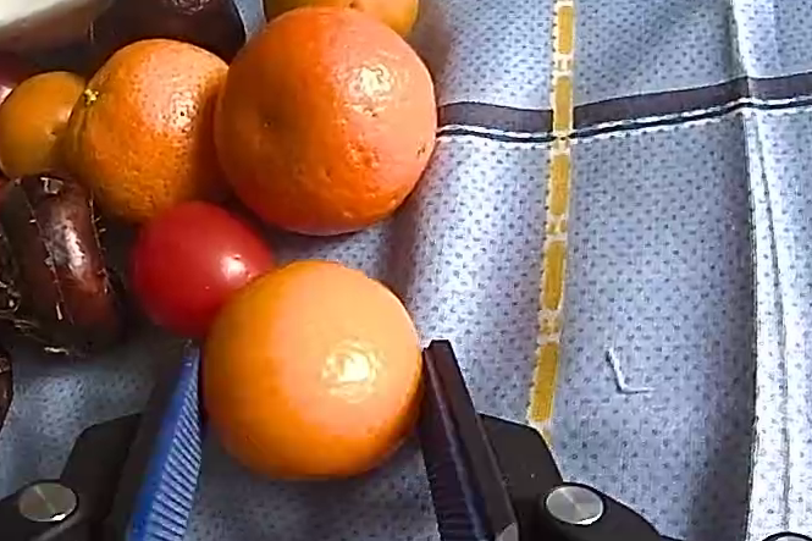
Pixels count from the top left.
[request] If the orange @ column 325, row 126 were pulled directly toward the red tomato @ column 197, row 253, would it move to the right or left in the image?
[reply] left
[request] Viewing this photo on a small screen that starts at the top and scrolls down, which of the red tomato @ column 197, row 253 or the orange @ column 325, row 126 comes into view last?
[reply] the red tomato
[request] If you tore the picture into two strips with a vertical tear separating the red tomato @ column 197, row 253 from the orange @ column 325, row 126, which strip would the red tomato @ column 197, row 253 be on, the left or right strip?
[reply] left
